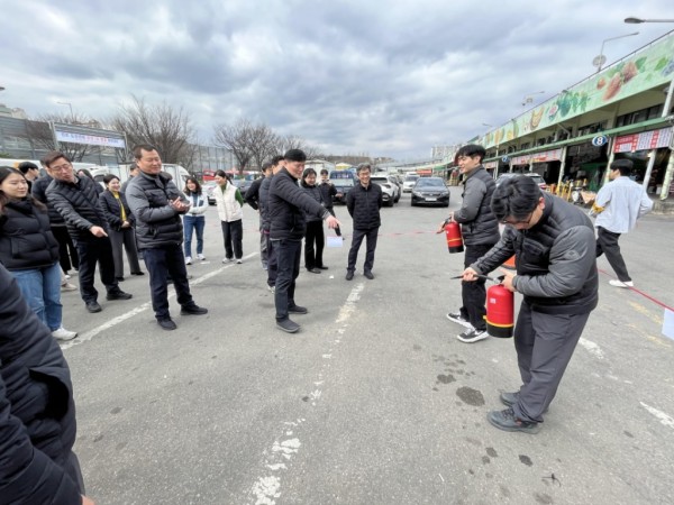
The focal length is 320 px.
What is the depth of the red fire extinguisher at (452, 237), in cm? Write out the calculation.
Edges: (450, 221), (457, 253)
True size ~ 36.8 cm
Size in the image = sqrt((457 - 450)**2 + (253 - 221)**2) = 33 px
Distance from the camera = focal length * true size / size in the image = 320 * 36.8 / 33 = 356.8 cm
